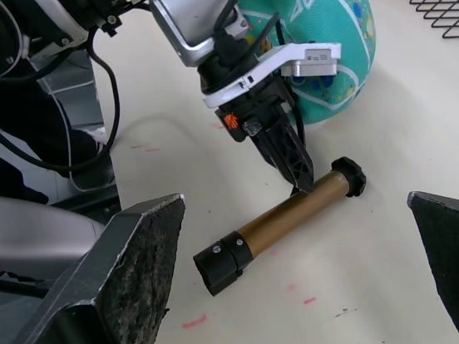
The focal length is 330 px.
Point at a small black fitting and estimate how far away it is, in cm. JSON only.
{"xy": [343, 164], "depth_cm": 32.5}
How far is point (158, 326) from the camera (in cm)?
7.9
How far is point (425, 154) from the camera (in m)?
0.392
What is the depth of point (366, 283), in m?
0.293
